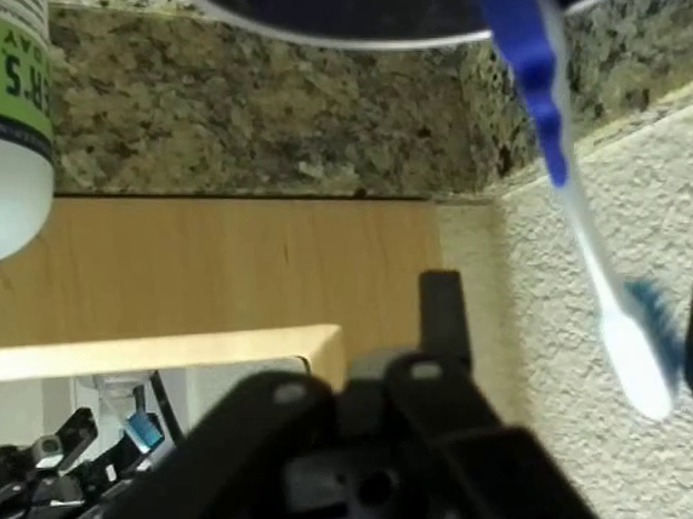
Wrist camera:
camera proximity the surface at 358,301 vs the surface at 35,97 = surface at 35,97
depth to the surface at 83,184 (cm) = 35.5
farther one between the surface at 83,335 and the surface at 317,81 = surface at 317,81
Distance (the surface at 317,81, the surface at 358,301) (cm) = 10.2
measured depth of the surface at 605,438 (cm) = 37.5
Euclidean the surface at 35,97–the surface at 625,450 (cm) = 26.6
